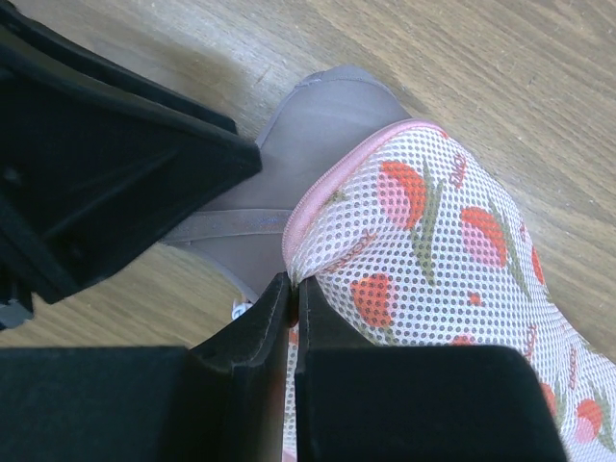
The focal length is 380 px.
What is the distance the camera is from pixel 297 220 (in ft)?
0.47

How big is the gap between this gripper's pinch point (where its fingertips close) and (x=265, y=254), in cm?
3.2

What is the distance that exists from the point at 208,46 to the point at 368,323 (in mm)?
174

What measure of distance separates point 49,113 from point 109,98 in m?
0.01

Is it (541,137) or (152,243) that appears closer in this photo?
(152,243)

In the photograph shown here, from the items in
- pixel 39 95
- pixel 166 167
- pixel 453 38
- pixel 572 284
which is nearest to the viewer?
pixel 39 95

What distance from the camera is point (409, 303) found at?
14.5 centimetres

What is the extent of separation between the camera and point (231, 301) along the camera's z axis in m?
0.24

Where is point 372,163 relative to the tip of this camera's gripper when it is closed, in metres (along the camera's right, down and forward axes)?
(0.030, -0.047, 0.001)

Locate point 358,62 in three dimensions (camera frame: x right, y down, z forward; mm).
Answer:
(27, -95, 210)

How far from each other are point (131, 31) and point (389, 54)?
145mm

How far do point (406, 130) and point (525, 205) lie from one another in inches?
4.32

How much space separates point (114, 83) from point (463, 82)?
17.7 centimetres

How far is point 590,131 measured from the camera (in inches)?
8.39

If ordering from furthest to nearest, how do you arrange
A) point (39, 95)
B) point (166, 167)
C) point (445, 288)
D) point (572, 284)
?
point (572, 284) → point (445, 288) → point (166, 167) → point (39, 95)

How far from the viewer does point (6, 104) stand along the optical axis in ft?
0.30

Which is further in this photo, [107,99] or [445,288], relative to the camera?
[445,288]

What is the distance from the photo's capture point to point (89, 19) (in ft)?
0.69

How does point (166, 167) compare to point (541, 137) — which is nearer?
point (166, 167)

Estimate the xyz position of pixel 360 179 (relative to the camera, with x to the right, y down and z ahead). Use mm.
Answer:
(19, -20, 145)

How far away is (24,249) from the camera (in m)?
0.10

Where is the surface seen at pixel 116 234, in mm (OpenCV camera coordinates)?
(-66, 0, 128)

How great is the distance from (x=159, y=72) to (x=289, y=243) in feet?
0.47

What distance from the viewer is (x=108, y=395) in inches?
1.24

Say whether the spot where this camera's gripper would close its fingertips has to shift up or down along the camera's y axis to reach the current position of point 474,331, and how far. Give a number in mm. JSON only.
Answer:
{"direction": "down", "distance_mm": 19}

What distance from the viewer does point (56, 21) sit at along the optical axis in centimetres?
21.1

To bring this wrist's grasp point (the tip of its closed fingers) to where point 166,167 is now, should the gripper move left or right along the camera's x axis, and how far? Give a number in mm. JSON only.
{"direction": "left", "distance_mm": 43}
